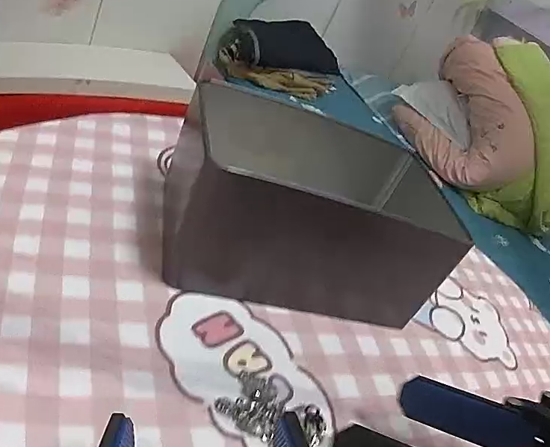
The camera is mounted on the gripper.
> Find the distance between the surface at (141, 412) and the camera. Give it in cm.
Approximately 15.4 cm
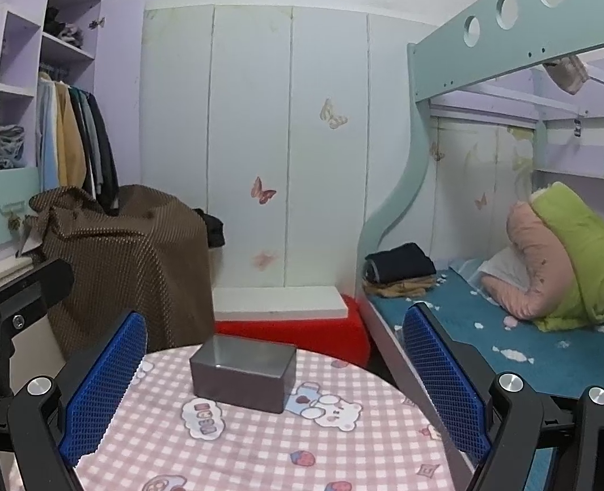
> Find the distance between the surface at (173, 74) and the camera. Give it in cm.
Approximately 153.2 cm
